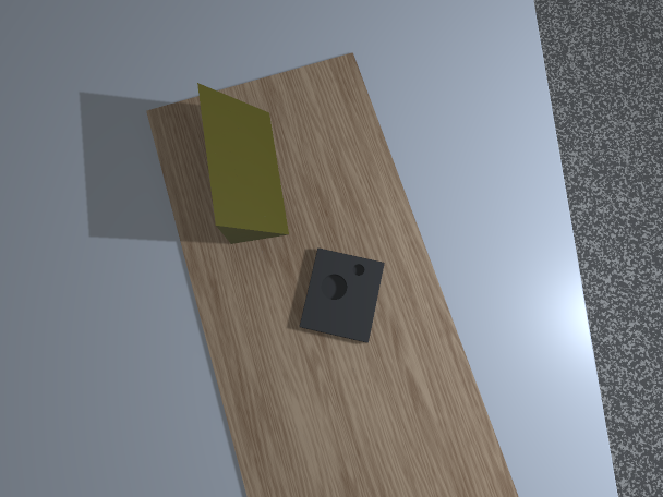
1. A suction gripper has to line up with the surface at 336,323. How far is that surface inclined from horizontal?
about 0 deg
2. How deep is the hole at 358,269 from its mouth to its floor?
about 5 mm
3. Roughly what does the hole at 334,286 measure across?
about 25 mm
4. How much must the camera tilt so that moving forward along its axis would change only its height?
about 13 deg
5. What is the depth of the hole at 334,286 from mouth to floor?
about 7 mm
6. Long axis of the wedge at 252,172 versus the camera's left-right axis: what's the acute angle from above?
about 80 deg
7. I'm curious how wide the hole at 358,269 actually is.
about 11 mm
